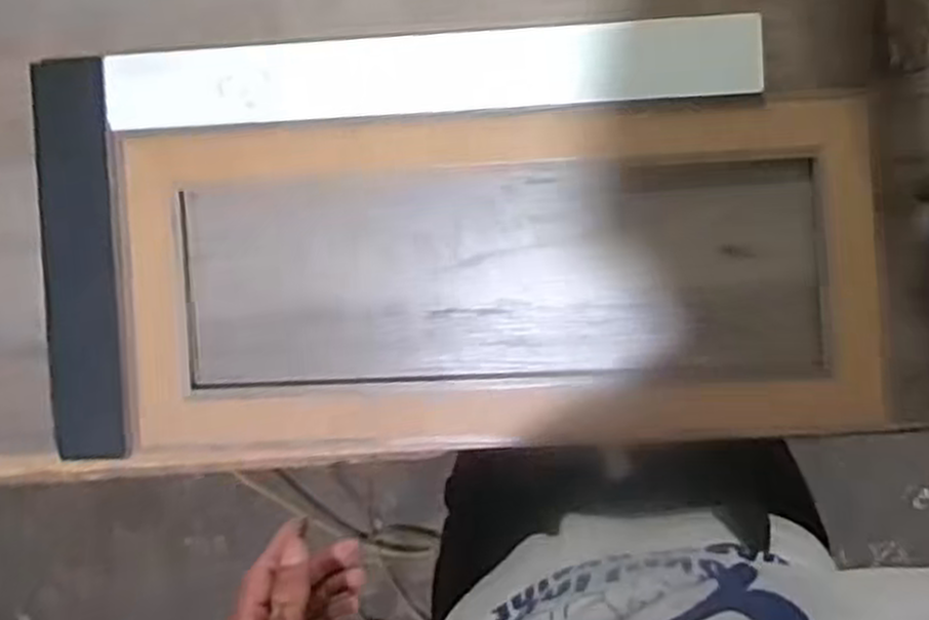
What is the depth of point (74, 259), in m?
0.58
